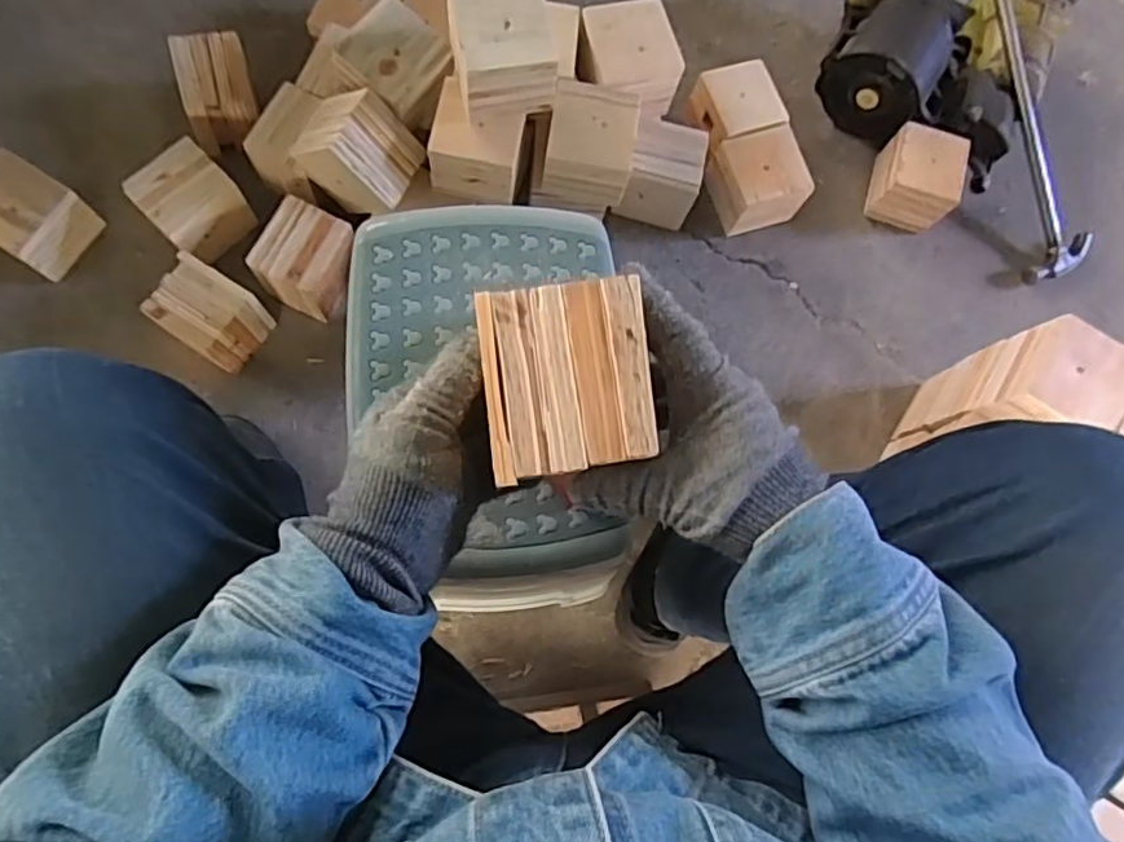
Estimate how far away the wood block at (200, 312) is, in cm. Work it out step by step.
Opposite edges: (161, 279), (259, 348)
Real size ≈ 13.9 cm
Size in pixels = √((259 - 161)² + (348 - 279)²) = 120 px
Focal length ≈ 720 px
Distance = focal length · real size / size in pixels = 720 · 13.9 / 120 = 83.4 cm
